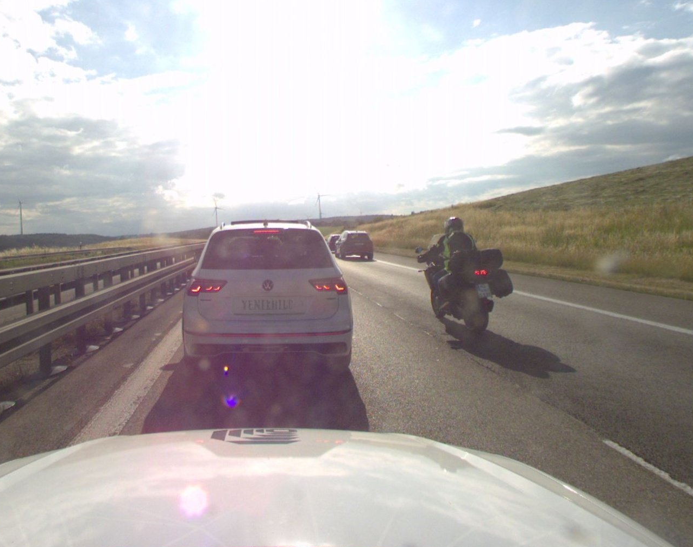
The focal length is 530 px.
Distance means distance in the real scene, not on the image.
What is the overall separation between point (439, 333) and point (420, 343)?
77 cm

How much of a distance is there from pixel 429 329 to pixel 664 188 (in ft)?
169

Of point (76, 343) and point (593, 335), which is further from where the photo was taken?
point (593, 335)

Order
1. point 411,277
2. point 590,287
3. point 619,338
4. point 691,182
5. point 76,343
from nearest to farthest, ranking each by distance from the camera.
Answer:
point 76,343 → point 619,338 → point 590,287 → point 411,277 → point 691,182

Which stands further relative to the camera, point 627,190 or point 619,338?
point 627,190

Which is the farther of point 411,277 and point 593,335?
point 411,277

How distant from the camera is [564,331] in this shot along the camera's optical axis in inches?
338

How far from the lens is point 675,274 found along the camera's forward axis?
1792 cm

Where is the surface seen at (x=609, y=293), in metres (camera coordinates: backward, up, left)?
(-13.96, -0.41, -5.94)

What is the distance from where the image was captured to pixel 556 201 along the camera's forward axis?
64783 mm

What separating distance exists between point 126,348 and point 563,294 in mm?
10586

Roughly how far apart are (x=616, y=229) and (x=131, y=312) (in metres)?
30.7

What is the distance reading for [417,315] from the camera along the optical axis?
9968mm

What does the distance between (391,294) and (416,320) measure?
358 centimetres

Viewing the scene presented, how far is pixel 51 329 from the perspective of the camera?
5125 millimetres

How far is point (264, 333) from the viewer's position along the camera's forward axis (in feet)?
16.7

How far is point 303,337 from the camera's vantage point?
203 inches

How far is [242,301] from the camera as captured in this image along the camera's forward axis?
511cm

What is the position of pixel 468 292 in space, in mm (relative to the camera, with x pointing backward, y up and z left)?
(-7775, -227, -1566)

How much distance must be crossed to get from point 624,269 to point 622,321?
11.3 m

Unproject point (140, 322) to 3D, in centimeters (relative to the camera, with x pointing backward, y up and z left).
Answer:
(-905, -89, 376)

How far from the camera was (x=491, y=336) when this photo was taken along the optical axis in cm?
772

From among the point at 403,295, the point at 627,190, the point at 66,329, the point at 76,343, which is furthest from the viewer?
the point at 627,190
